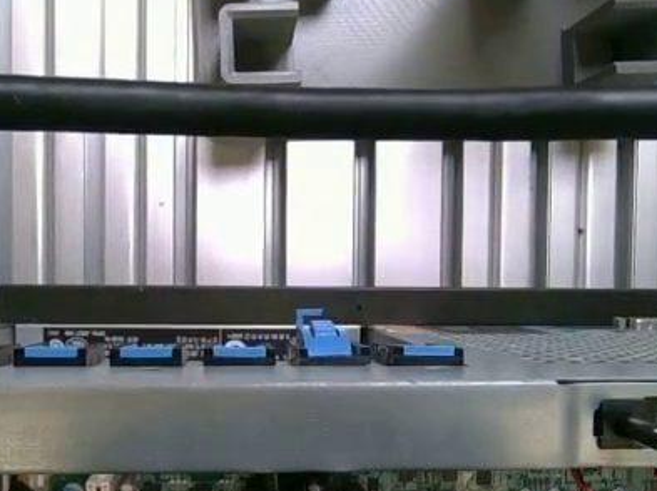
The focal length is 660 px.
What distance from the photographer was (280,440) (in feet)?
0.379

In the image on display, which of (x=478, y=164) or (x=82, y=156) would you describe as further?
(x=478, y=164)

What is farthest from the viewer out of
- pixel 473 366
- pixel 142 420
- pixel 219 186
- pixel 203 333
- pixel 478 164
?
pixel 478 164

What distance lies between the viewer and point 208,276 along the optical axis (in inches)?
11.15

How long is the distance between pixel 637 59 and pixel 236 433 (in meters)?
0.255

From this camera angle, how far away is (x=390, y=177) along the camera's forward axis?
0.300 metres

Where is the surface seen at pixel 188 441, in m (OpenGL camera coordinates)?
(-0.025, -0.035, -0.113)

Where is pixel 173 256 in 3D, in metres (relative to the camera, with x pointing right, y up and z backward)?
(-0.068, -0.005, -0.282)

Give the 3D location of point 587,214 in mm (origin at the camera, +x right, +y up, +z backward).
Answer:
(116, 13, -314)

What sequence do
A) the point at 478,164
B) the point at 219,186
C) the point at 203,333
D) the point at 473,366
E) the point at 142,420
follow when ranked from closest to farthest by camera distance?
the point at 142,420 → the point at 473,366 → the point at 203,333 → the point at 219,186 → the point at 478,164

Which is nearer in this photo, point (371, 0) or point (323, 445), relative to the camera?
point (323, 445)

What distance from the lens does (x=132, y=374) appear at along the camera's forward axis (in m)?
0.122

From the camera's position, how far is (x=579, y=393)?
12.6 cm

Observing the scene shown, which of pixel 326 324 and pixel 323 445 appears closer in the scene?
pixel 323 445

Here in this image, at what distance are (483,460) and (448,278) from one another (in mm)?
183

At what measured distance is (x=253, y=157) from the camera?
0.953 ft

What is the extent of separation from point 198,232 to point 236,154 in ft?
0.125

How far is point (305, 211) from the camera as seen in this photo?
0.293m

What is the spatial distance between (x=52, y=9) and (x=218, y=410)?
234 mm

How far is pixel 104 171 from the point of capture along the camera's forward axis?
0.280 m

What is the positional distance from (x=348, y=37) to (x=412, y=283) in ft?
0.361

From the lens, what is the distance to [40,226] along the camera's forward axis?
27.4 centimetres

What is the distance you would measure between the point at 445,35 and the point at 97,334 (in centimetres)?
19.7
